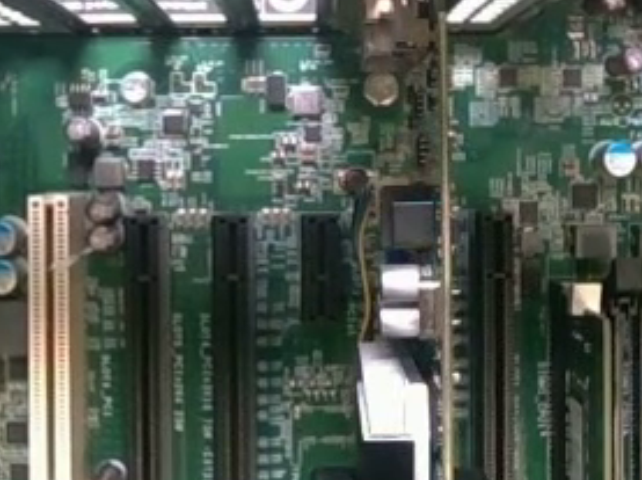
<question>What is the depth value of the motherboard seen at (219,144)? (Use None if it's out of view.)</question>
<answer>219 millimetres.</answer>
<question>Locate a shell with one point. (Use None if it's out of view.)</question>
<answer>None</answer>
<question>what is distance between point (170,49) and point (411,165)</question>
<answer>64 millimetres.</answer>
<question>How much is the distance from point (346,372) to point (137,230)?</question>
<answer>60 millimetres.</answer>
